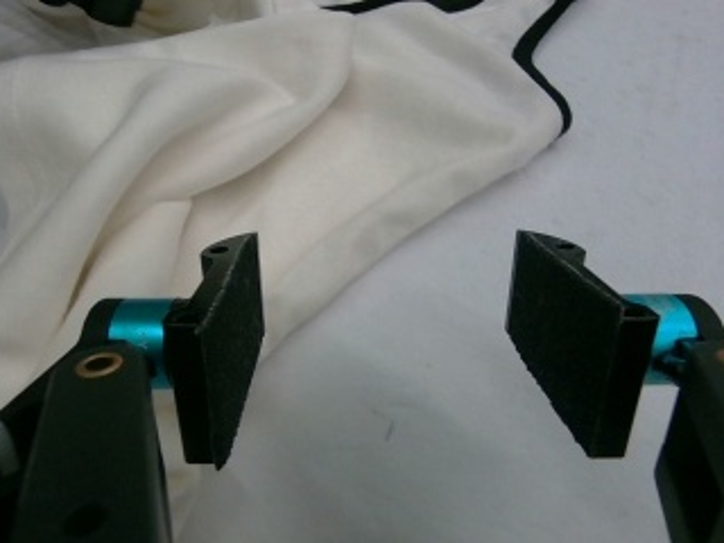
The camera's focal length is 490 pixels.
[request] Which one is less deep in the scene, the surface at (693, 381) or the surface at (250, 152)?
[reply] surface at (693, 381)
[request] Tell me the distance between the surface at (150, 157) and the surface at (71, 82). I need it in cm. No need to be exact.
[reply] 5
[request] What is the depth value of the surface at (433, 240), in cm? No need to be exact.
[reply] 17
